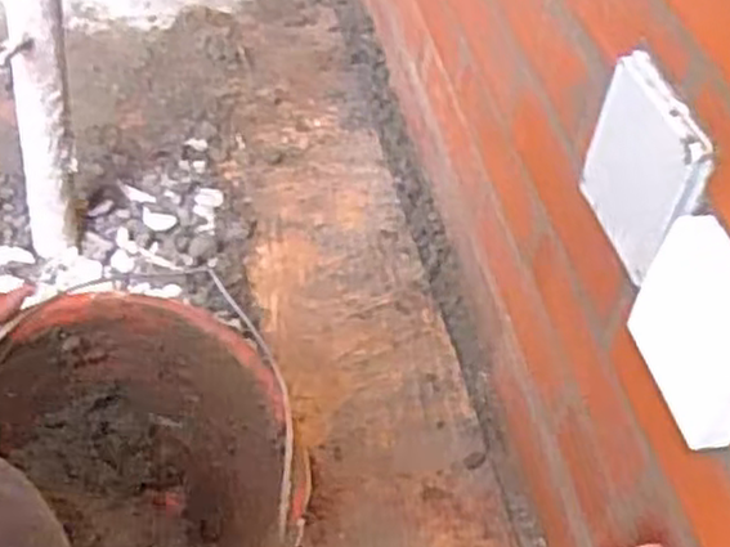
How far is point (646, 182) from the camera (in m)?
0.534
